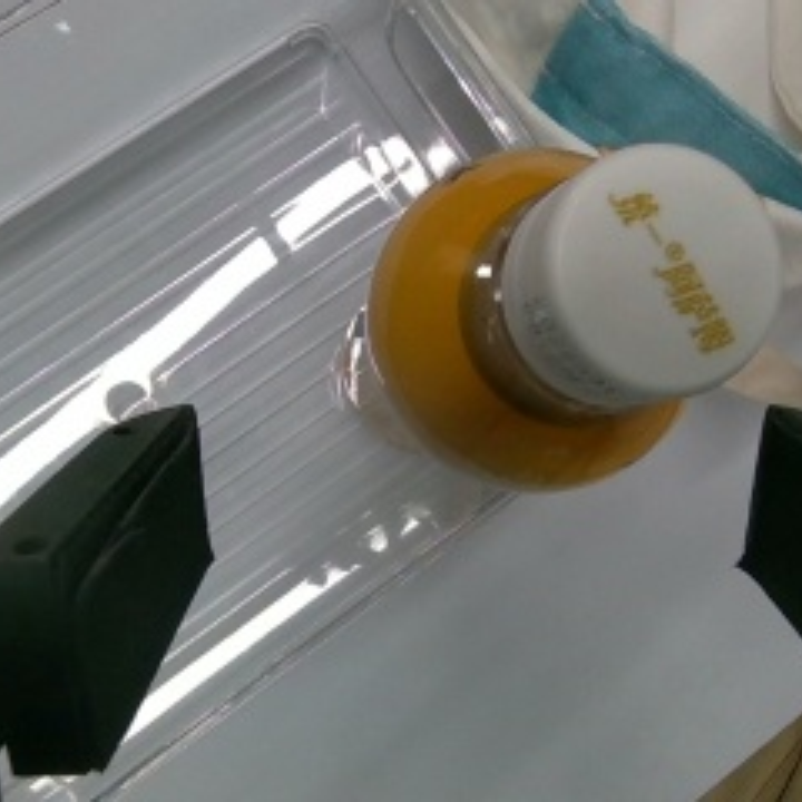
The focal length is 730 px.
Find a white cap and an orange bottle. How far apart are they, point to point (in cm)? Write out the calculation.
White cap: at (643, 279), depth ≈ 8.1 cm
Orange bottle: at (579, 285), depth ≈ 8.1 cm
Offset across the image ≈ 0.7 cm
Depth offset = 8.1 − 8.1 = 0.0 cm
Straight-line distance = √(offset across the image² + depth offset²) = √(0.7² + 0.0²) = 0.7 cm
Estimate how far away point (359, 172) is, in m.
0.247
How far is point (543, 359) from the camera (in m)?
0.089
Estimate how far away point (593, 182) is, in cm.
8.1
